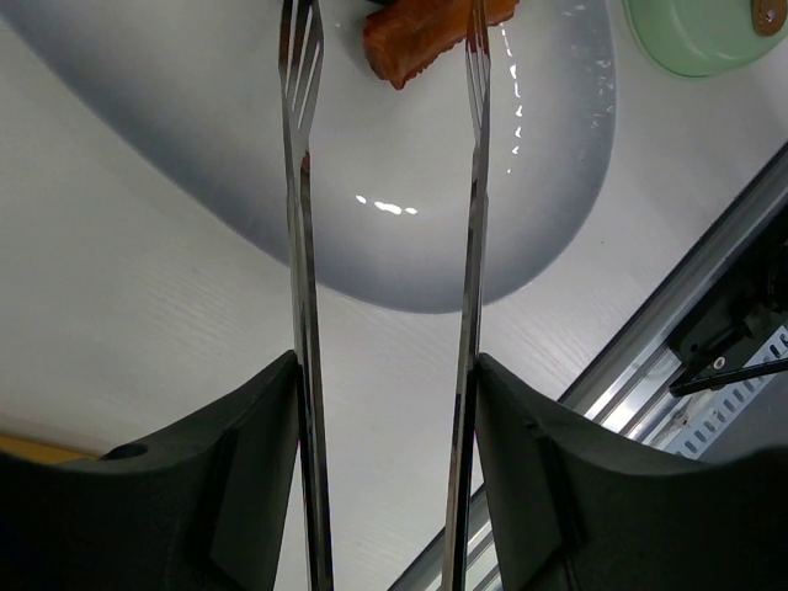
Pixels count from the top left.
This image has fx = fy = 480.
From where the picture was taken, the white oval plate @ (179, 73) is about 19.2 centimetres away.
In the photo, the white oval plate @ (179, 73) is found to the left of the gripper.
